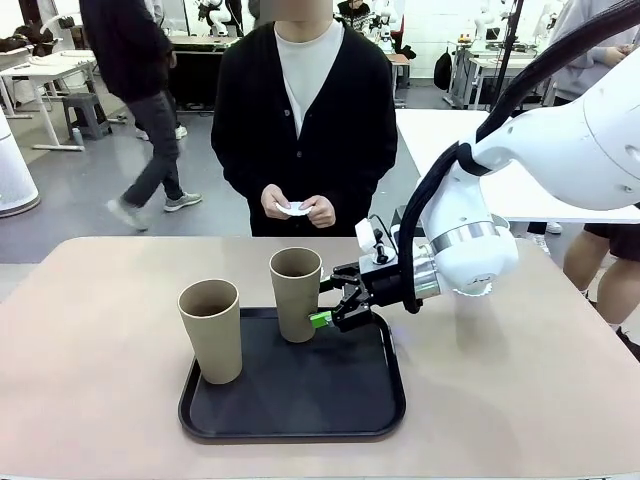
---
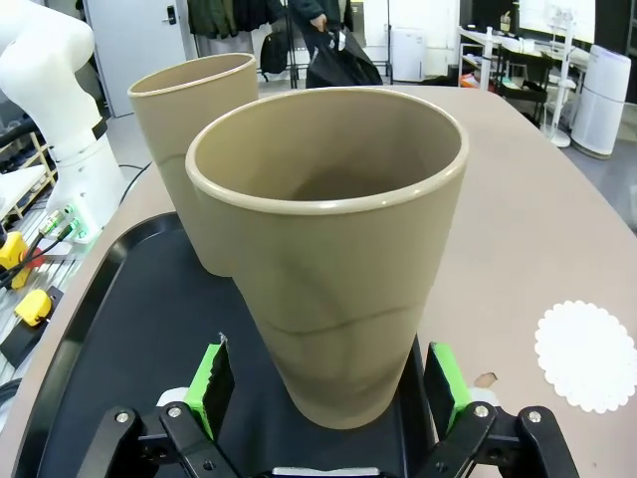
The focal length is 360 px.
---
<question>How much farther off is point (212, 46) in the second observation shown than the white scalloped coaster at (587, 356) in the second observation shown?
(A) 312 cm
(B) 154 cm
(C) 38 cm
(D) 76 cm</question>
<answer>(A) 312 cm</answer>
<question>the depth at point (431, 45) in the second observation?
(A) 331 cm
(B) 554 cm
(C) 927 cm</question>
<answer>(A) 331 cm</answer>
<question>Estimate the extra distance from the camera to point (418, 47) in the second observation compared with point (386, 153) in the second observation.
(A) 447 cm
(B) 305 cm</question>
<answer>(B) 305 cm</answer>
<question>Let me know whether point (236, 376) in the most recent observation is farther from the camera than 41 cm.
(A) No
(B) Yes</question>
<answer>(A) No</answer>
